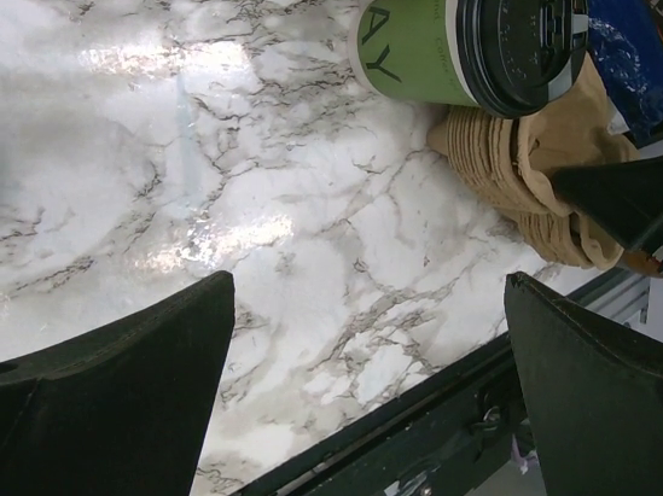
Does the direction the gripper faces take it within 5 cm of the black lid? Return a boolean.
false
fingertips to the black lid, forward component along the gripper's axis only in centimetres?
14.0 cm
